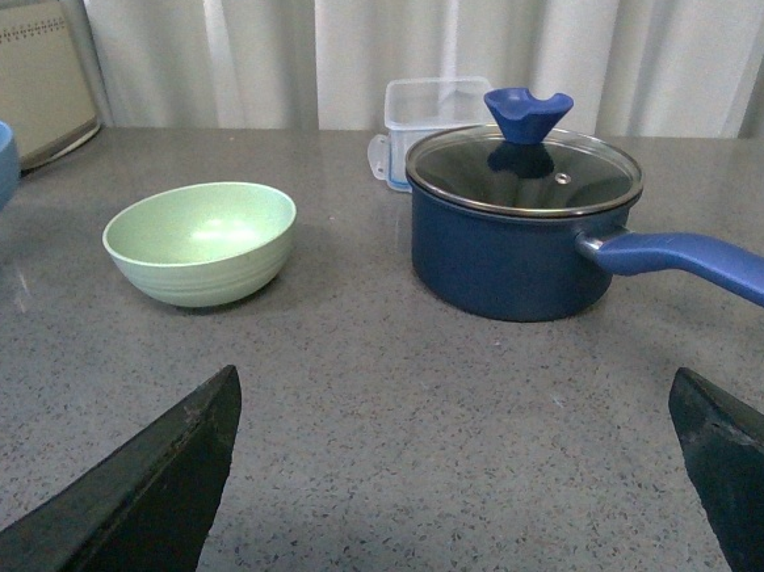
the pale green bowl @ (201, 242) distance along gripper axis ... 31cm
the pale green bowl lateral side relative to the gripper ... left
